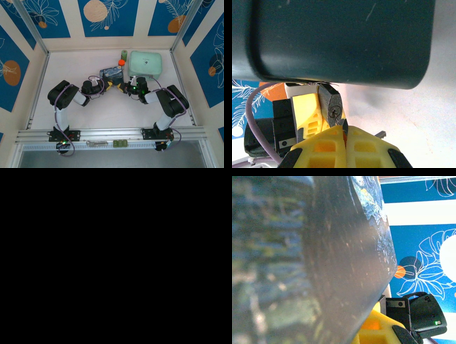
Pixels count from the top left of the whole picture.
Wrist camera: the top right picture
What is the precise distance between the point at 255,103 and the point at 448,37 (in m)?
0.766

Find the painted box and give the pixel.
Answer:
[337,38]

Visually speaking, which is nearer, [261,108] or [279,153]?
[279,153]

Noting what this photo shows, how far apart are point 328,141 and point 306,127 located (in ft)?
0.224

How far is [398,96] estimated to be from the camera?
163 mm

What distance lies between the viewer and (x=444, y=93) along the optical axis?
0.108 meters

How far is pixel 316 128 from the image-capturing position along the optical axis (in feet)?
0.464

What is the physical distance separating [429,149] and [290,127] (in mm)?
160

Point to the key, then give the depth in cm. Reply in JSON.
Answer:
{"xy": [336, 121], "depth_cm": 12.0}

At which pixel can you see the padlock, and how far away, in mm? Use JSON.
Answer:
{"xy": [332, 108], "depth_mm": 116}

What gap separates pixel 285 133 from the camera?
7.11 inches

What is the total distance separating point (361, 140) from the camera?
0.072 meters

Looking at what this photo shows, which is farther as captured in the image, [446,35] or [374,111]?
[374,111]

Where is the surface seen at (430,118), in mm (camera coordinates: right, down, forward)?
(79, 31, 123)

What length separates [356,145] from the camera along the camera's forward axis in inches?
2.75

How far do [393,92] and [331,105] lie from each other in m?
0.092

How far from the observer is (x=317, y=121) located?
0.133 m

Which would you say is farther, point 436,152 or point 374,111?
point 374,111

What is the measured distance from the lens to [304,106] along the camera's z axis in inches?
5.14

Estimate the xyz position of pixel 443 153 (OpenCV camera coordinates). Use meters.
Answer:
(0.084, 0.059, 0.115)
